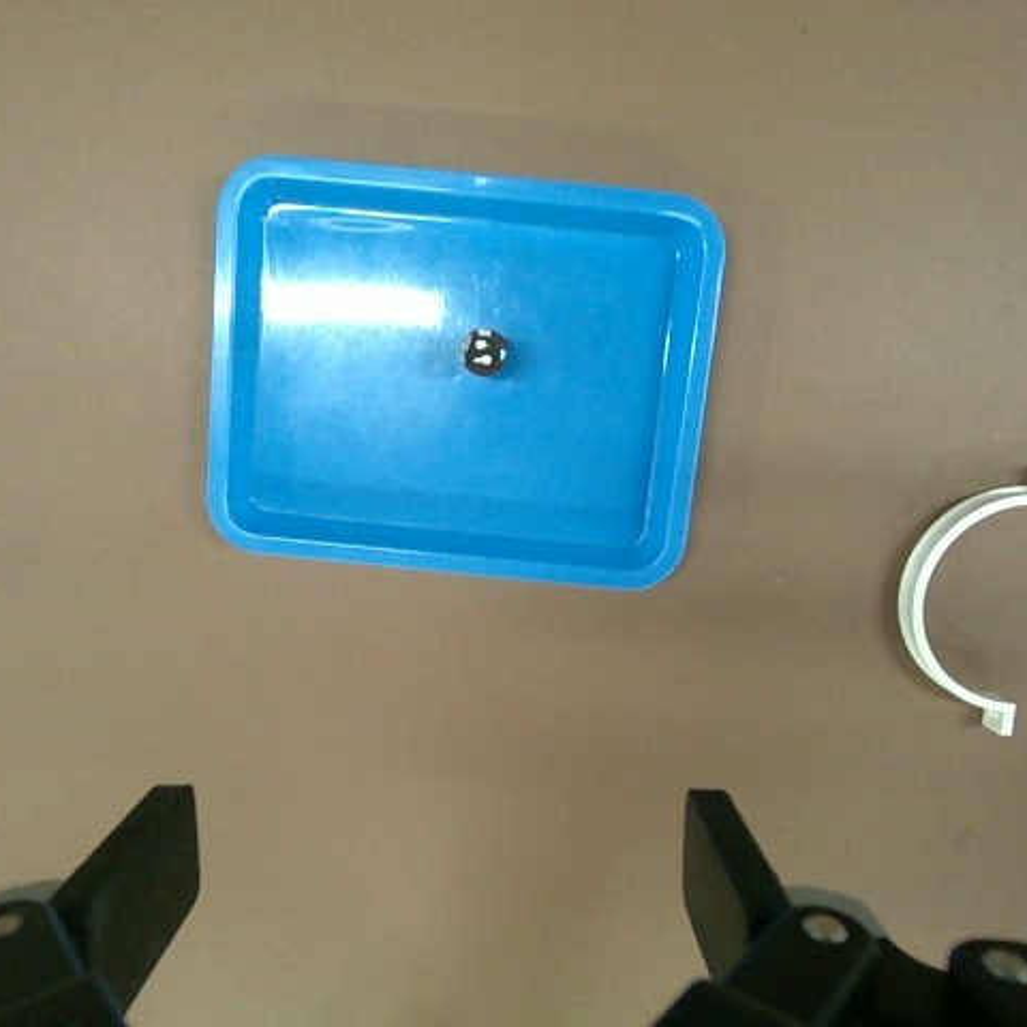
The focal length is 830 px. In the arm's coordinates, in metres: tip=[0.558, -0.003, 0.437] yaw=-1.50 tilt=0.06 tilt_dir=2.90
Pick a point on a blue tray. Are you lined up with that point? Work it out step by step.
Blue tray: pixel (525, 448)
Spot straight below the gripper: (489, 521)
Gap right in the image ~ 0.027 m
Gap up in the image ~ 0.052 m
Image right, in the arm's axes = (cos(yaw), sin(yaw)) = (cos(-1.50), sin(-1.50)) = (0.071, -0.997)
Image up, in the arm's axes = (-sin(yaw), cos(yaw)) = (0.997, 0.071)
Move = gap right * image right + gap up * image up = 0.027 * (0.071, -0.997) + 0.052 * (0.997, 0.071) = (0.054, -0.023) m
Goal = tip + move = (0.558, -0.003) + (0.054, -0.023) = (0.612, -0.026) m
Length of the move = sqrt(0.054**2 + (-0.023)**2) = 0.059 m
Lined up (within 0.02 m)? 0.059 >= 0.02, so no
